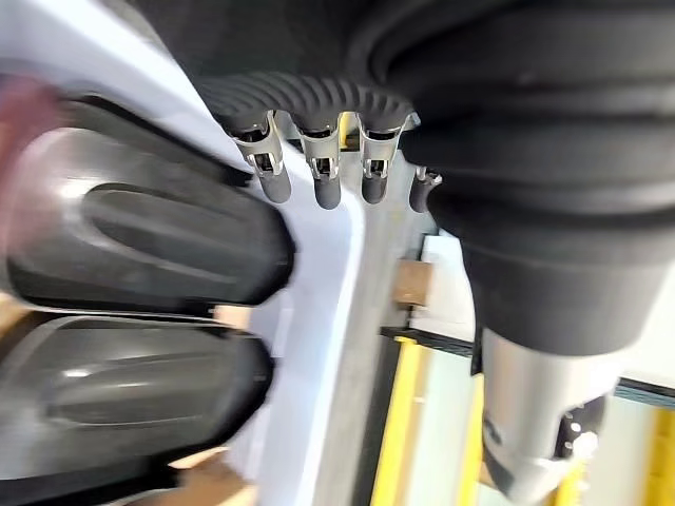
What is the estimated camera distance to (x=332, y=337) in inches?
17.54

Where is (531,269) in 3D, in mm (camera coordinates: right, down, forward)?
(29, 0, 52)

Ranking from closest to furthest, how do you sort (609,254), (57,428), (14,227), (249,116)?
(609,254)
(249,116)
(14,227)
(57,428)

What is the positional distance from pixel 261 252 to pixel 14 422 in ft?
0.792

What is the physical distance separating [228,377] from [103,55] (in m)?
0.306

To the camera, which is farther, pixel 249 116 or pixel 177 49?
pixel 249 116

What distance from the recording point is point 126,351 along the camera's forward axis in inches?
10.95

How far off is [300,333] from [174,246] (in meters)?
0.213

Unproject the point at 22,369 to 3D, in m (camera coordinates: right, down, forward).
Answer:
(-0.218, 0.066, 0.222)

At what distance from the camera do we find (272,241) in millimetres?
394

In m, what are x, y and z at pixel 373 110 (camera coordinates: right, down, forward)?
(0.008, -0.044, 0.090)

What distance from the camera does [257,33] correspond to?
6.4 cm

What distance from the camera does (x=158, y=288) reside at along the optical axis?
292mm

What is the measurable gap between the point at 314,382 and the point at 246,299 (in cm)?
15.5

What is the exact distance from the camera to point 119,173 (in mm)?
256

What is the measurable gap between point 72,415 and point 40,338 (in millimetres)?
67

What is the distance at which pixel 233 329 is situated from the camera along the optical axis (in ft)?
1.198

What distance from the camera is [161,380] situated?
307mm

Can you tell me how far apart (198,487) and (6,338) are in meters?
0.235

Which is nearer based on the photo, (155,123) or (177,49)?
(177,49)

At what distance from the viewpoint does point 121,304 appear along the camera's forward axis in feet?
0.877

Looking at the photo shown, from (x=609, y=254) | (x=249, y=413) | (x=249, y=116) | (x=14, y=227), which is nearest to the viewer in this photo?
(x=609, y=254)

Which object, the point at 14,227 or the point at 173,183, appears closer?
the point at 14,227
